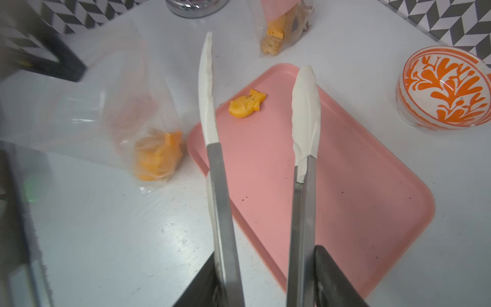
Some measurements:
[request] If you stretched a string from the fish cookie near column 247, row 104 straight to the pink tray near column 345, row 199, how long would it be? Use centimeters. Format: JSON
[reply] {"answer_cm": 19.6}
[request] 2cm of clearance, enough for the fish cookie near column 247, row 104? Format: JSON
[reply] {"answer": false}
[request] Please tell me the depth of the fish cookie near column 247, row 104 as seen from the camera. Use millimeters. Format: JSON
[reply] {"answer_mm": 280}
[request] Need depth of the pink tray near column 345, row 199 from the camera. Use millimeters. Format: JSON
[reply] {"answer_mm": 236}
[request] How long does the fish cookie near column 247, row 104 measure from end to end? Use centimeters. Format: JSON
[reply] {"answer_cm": 6.8}
